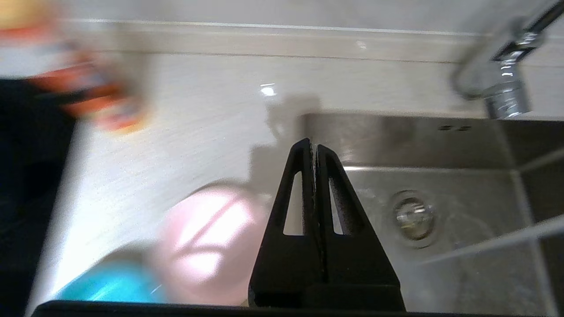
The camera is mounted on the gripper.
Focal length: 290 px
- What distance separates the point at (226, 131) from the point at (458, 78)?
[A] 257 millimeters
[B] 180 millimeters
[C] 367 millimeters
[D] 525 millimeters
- [C]
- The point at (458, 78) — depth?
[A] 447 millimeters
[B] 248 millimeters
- [A]
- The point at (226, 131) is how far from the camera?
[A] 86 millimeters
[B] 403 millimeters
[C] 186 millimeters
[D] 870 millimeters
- [B]
